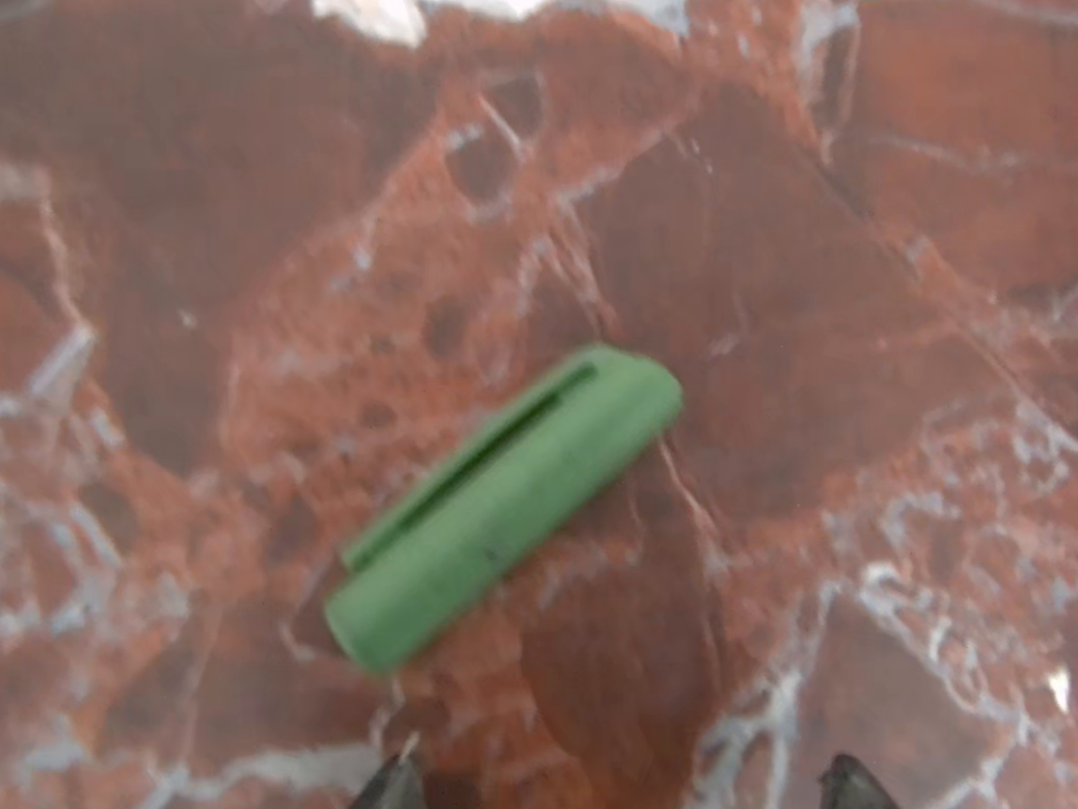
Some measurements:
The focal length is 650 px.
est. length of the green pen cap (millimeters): 59
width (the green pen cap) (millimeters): 19
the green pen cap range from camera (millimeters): 100
